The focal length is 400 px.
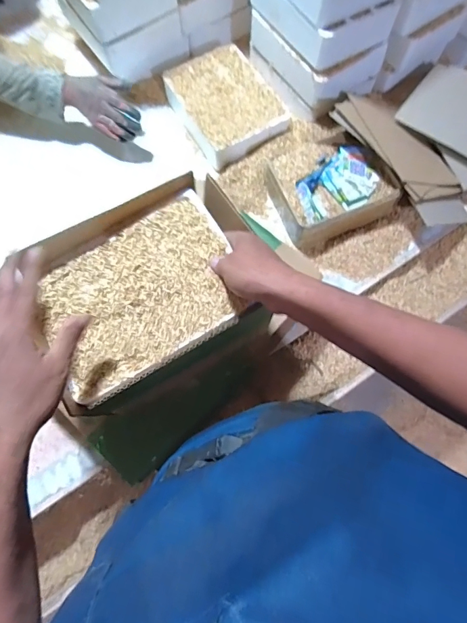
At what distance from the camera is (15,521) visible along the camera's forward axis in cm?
34.4

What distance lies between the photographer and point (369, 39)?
2.531 feet

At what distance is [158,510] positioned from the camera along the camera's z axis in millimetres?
280

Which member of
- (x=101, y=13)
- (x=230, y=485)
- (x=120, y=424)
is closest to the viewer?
(x=230, y=485)

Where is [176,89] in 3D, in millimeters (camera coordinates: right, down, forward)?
(-122, -473, 859)

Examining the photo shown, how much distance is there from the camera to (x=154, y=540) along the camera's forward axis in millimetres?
254

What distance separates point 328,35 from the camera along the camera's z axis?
0.711 metres

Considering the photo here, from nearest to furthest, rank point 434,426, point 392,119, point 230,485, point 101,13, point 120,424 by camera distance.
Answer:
point 230,485 < point 120,424 < point 101,13 < point 392,119 < point 434,426

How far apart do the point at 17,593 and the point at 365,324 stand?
37.3 centimetres

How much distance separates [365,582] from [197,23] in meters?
1.055

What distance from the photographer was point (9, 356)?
35.9 centimetres

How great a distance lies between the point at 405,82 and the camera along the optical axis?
89.9 cm

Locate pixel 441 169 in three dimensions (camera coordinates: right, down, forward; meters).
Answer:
(0.423, -0.288, 0.820)

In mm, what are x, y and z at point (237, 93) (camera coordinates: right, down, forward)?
(8, -462, 854)

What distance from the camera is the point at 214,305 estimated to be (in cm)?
46.1

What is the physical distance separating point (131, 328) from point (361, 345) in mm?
250

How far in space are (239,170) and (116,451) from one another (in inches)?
23.48

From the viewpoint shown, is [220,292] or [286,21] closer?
[220,292]

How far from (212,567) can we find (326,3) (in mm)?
804

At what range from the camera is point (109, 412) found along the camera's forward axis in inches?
20.23

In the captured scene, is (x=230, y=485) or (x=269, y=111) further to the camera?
(x=269, y=111)
